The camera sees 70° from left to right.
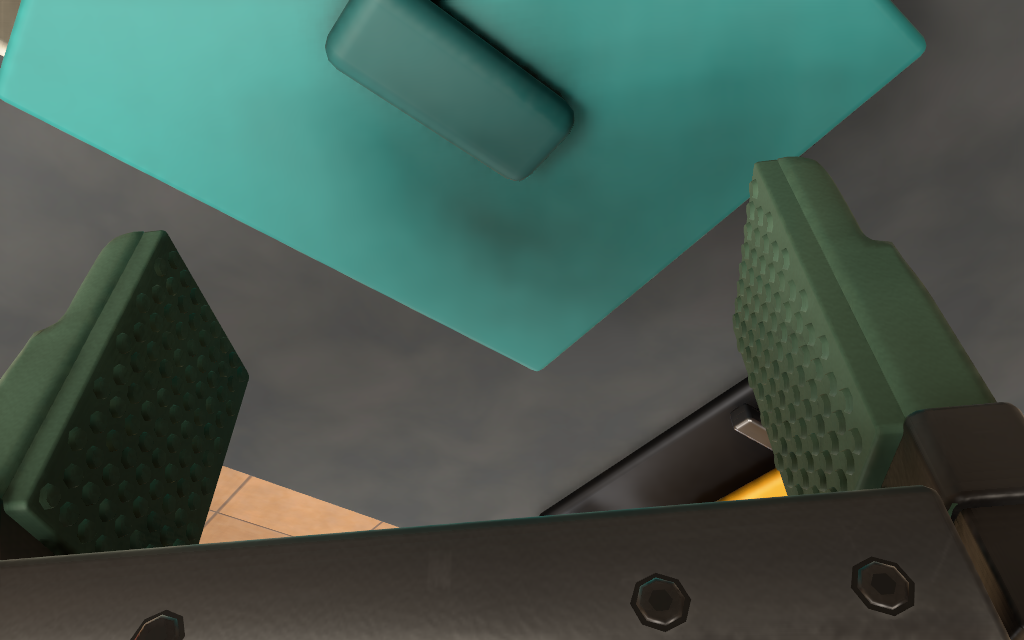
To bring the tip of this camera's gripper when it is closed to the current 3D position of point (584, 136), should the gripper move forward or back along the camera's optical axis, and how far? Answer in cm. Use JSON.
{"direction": "forward", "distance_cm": 5.0}

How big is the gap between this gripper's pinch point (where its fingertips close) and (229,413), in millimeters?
51

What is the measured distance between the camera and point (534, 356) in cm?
23.7

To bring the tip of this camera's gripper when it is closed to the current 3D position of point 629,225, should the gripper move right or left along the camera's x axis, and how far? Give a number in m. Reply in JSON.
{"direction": "right", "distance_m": 0.040}

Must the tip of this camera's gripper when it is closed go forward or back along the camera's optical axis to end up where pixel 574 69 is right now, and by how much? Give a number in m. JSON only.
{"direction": "forward", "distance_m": 0.037}

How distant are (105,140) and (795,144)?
17.0 cm

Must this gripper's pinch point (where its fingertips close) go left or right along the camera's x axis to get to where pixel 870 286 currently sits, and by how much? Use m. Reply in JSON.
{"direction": "right", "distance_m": 0.052}

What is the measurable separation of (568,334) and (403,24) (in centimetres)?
11.1

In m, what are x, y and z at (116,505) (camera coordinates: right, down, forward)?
(-0.054, 0.026, 0.101)

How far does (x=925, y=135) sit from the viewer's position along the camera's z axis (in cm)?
23.0

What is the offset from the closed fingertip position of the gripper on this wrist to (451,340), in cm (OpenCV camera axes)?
(-1.7, 1.5, 16.1)

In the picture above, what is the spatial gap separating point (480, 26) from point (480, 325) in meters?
0.093

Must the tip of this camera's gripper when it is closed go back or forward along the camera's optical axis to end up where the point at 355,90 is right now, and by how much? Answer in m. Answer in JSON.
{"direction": "forward", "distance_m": 0.040}

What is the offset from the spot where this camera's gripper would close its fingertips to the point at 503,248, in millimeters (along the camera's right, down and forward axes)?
(5, -13, 74)

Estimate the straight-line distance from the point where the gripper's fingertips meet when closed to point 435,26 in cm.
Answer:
5.8

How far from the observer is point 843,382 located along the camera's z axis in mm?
86

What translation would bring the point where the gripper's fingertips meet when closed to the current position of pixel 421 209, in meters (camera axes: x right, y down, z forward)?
(-0.017, -0.022, 0.064)

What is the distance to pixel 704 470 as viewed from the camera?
0.349 meters

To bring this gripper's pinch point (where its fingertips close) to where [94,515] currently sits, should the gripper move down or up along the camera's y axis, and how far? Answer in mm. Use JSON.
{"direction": "down", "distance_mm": 33}

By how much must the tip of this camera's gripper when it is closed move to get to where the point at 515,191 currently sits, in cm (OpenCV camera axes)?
(0.8, -2.7, 6.1)
